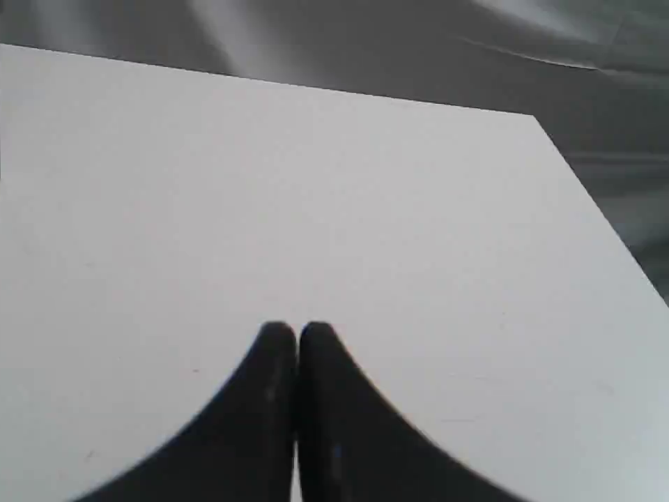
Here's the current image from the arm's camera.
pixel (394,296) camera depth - 41.1 cm
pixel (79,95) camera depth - 54.6 cm
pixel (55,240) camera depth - 38.6 cm
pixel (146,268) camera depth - 38.3 cm
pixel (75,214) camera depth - 41.1 cm
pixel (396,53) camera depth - 106.5 cm
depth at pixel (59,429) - 28.3 cm
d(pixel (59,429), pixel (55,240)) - 14.5 cm
